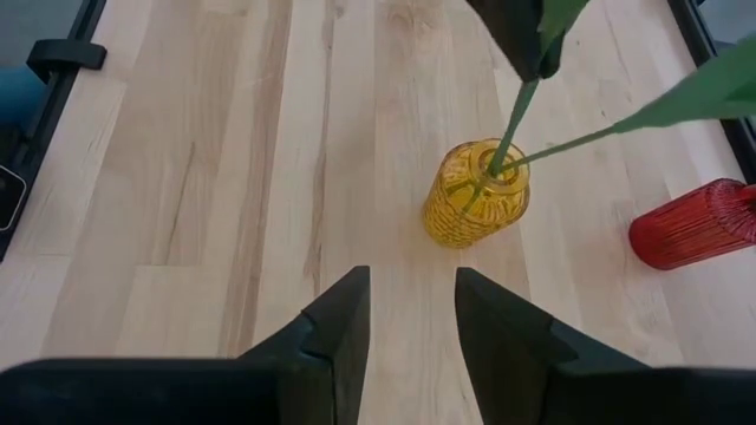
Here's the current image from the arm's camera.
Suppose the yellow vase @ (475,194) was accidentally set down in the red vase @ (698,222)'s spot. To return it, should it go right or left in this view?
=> left
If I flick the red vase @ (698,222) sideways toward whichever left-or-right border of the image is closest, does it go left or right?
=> right
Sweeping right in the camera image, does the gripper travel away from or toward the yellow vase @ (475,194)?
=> toward
